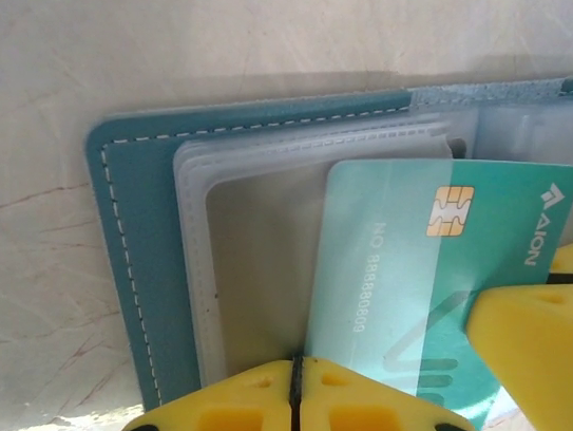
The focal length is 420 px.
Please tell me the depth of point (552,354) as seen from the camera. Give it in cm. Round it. 8 centimeters
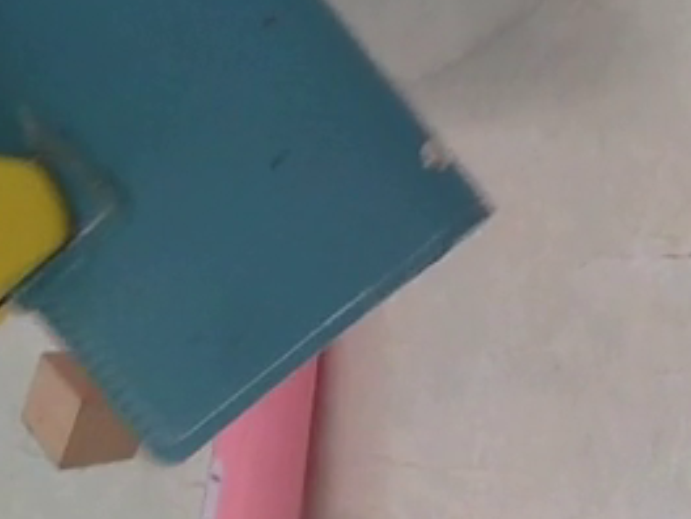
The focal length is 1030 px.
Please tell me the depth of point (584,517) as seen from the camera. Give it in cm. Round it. 25 centimeters
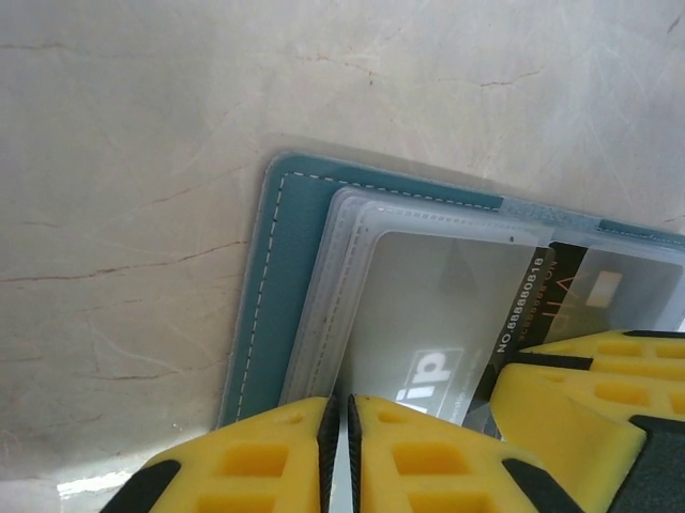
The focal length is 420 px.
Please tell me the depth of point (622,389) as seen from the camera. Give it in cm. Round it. 9 centimeters
